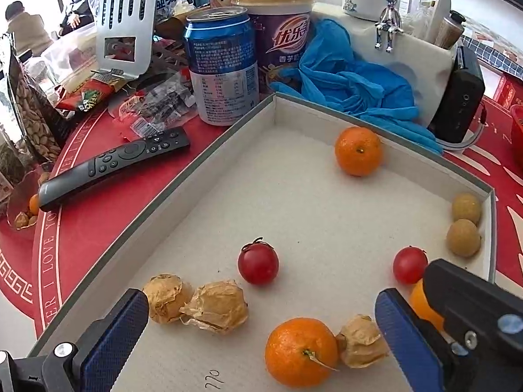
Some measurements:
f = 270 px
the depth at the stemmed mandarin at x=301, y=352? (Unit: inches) Roughly 4.0 in
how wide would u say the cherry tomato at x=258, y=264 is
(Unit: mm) Roughly 22 mm
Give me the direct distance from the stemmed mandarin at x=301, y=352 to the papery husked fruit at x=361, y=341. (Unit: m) Roughly 0.030 m
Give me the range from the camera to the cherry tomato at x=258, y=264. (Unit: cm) Roughly 14.0 cm
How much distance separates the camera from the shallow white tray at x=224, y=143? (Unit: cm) Roughly 18.8 cm
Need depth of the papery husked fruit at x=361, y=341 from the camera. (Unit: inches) Roughly 4.3 in
